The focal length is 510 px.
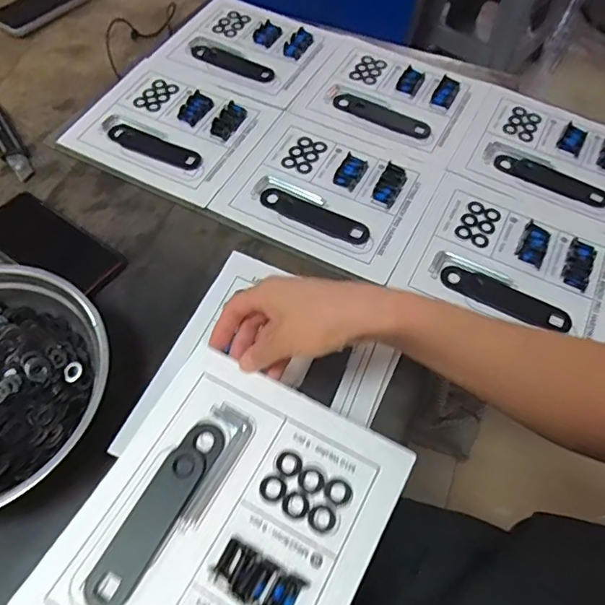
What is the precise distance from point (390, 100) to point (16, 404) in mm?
573

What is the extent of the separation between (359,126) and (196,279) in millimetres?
300

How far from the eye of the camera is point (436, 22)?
1802mm

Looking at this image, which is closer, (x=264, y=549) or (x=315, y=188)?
(x=264, y=549)

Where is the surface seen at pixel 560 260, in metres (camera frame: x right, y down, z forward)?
(0.284, -0.046, 0.558)

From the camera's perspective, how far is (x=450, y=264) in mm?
549

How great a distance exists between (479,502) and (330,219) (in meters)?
0.865

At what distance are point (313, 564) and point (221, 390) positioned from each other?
0.141 meters

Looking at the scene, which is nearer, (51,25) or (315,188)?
(315,188)

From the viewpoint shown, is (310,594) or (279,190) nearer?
(310,594)

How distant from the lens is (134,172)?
616 mm

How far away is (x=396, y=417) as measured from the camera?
1.516 ft

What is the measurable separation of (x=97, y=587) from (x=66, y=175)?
18.53 inches

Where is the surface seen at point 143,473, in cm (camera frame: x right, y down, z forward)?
(-11.5, 12.4, 36.6)

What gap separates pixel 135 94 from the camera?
0.682 m

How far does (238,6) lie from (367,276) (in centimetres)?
52.9

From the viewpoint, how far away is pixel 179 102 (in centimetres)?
67.0

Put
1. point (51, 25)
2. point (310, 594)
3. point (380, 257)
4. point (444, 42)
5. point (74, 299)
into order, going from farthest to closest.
point (444, 42) → point (51, 25) → point (380, 257) → point (74, 299) → point (310, 594)

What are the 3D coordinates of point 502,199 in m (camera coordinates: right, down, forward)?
(0.237, -0.122, 0.602)

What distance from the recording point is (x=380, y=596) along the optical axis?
45.4 centimetres

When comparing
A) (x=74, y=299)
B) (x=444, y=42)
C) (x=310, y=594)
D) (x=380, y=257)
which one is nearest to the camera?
(x=310, y=594)

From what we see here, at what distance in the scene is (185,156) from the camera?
2.047 feet

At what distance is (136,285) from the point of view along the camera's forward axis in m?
0.538
